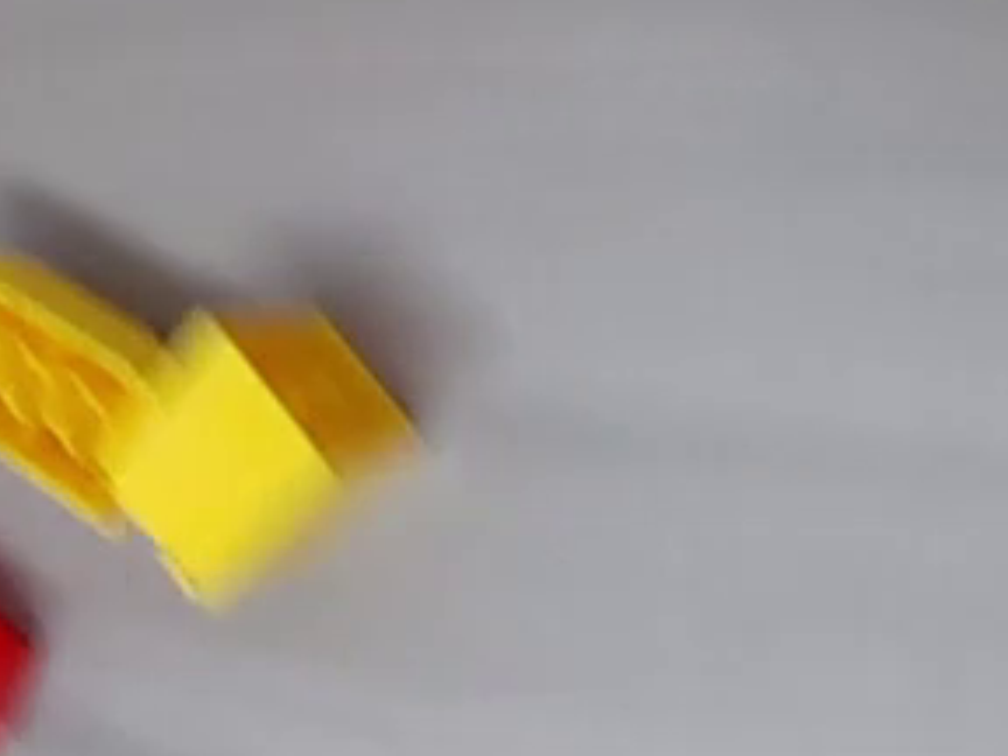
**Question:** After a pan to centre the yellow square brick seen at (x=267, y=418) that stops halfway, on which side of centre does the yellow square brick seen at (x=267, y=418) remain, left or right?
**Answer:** Left.

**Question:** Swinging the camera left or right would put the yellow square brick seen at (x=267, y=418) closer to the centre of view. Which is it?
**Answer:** Left.

